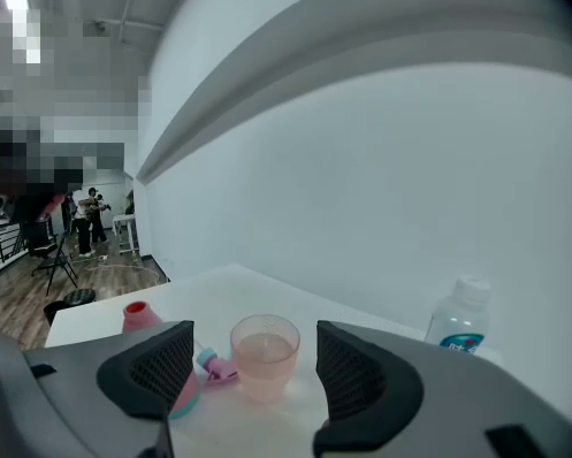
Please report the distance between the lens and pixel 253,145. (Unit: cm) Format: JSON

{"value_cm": 60.7}

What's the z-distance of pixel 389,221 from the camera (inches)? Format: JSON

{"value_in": 14.4}

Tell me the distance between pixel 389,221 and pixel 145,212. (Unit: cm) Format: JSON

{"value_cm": 322.3}

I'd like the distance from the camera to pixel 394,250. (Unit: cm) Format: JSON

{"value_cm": 36.3}

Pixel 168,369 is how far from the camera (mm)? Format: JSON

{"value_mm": 53}

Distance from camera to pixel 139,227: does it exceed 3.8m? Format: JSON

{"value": false}

